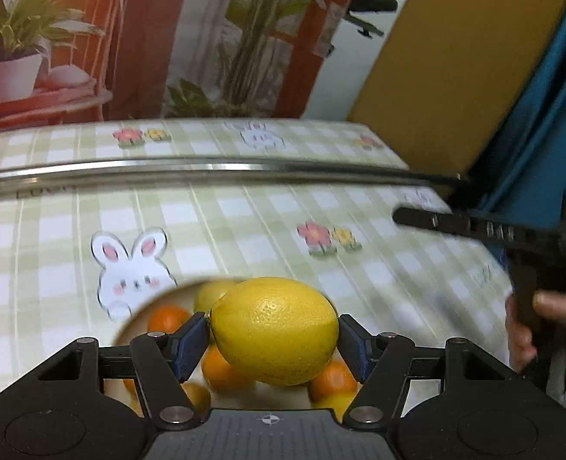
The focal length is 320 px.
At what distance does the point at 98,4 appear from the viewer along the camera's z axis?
1.232 feet

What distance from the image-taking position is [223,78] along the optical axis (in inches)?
25.12

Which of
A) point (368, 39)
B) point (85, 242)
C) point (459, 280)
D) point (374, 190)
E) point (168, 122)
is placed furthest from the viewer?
point (368, 39)

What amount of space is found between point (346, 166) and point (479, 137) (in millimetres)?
396

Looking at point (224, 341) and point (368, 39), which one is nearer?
point (224, 341)

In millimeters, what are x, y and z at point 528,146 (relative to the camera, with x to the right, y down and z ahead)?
(522, -182, 522)

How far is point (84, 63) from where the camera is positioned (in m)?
0.445

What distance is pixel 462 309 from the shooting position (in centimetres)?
35.8

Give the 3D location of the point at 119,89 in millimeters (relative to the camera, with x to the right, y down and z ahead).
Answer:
(-315, -277, 528)

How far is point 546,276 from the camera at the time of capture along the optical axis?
0.597 ft

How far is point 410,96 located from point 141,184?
0.578m

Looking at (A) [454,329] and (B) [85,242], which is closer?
(B) [85,242]

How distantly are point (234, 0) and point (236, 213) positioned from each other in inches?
18.17

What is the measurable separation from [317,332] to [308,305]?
0.038 ft

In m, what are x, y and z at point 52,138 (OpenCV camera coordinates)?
(-0.300, -0.125, 0.333)

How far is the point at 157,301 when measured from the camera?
8.45 inches

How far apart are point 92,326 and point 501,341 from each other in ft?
1.526

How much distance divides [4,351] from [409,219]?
1.068 ft

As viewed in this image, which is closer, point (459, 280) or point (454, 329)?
point (454, 329)

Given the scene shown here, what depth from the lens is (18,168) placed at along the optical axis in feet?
0.799

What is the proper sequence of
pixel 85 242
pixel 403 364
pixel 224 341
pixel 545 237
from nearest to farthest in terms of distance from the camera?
pixel 403 364
pixel 224 341
pixel 545 237
pixel 85 242

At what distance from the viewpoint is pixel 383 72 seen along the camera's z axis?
0.623 meters

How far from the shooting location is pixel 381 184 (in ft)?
1.658
